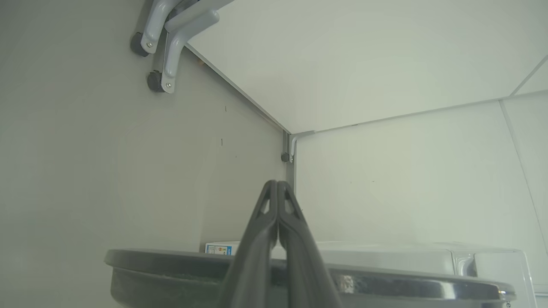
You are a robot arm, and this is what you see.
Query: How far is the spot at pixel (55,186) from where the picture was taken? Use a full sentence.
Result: The spot at pixel (55,186) sits 38.4 cm from the camera.
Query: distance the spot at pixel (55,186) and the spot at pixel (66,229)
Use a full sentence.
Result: The actual distance between the spot at pixel (55,186) and the spot at pixel (66,229) is close to 8.7 cm.
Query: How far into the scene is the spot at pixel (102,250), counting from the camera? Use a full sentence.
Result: Relative to the camera, the spot at pixel (102,250) sits at a depth of 44.4 cm.
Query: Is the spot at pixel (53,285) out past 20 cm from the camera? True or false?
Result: True
